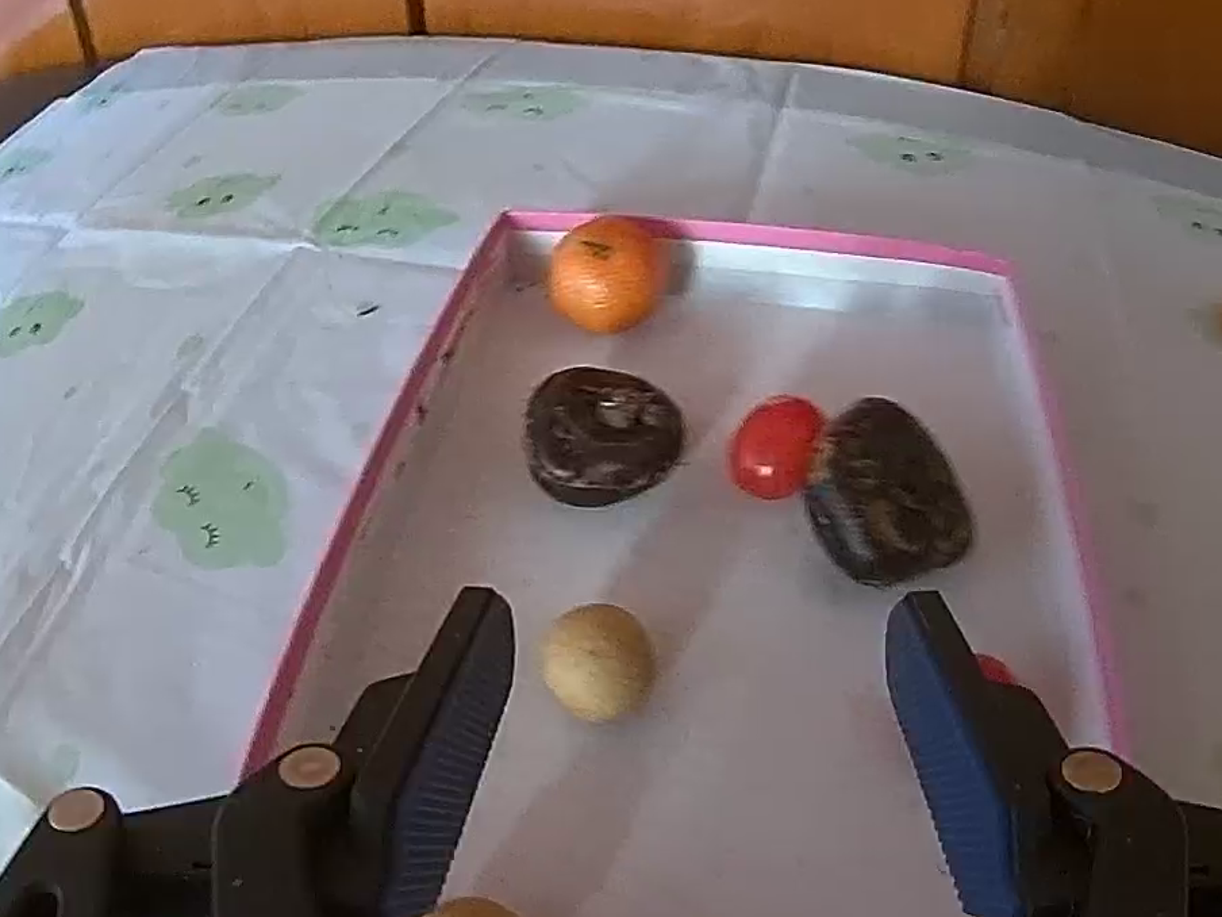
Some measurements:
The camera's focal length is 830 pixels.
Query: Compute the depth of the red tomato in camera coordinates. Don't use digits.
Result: Twenty-three centimetres.
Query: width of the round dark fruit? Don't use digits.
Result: Five centimetres.
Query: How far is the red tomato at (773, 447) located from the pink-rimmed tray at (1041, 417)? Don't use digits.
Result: Eight centimetres.
